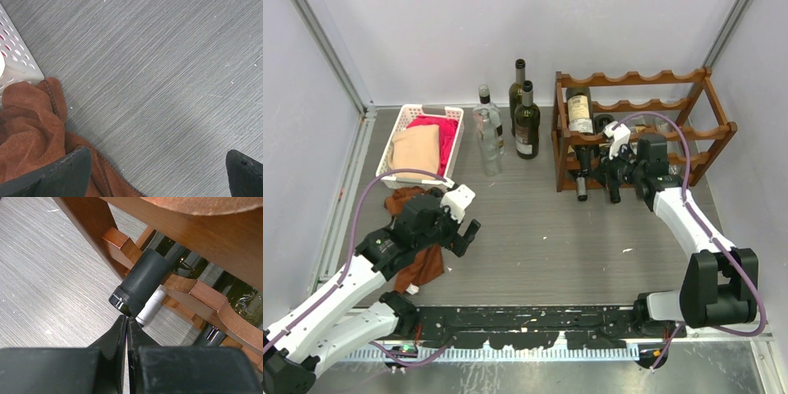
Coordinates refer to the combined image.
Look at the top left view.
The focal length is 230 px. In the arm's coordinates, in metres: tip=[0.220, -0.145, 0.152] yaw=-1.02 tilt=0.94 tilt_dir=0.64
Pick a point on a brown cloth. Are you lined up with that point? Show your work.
Brown cloth: at (27, 134)
Where the gripper would land if it went straight down: (173, 146)
Error right in the picture ≈ -0.149 m
Error up in the picture ≈ 0.014 m
Picture right, in the arm's axes = (cos(yaw), sin(yaw)) = (cos(-1.02), sin(-1.02)) = (0.523, -0.852)
Picture up, in the arm's axes = (-sin(yaw), cos(yaw)) = (0.852, 0.523)
Move = error right × picture right + error up × picture up = -0.149 × (0.523, -0.852) + 0.014 × (0.852, 0.523) = (-0.066, 0.134) m
Goal = tip + move = (0.220, -0.145) + (-0.066, 0.134) = (0.154, -0.011) m
Length of the move = √((-0.066)² + 0.134²) = 0.149 m
Lined up (within 0.02 m)? 0.149 ≥ 0.02, so no
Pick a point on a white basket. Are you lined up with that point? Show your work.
White basket: at (6, 55)
Where the gripper would land if it went straight down: (173, 146)
Error right in the picture ≈ -0.173 m
Error up in the picture ≈ 0.099 m
Picture right, in the arm's axes = (cos(yaw), sin(yaw)) = (cos(-1.02), sin(-1.02)) = (0.523, -0.852)
Picture up, in the arm's axes = (-sin(yaw), cos(yaw)) = (0.852, 0.523)
Move = error right × picture right + error up × picture up = -0.173 × (0.523, -0.852) + 0.099 × (0.852, 0.523) = (-0.006, 0.199) m
Goal = tip + move = (0.220, -0.145) + (-0.006, 0.199) = (0.214, 0.054) m
Length of the move = √((-0.006)² + 0.199²) = 0.199 m
Lined up (within 0.02 m)? 0.199 ≥ 0.02, so no
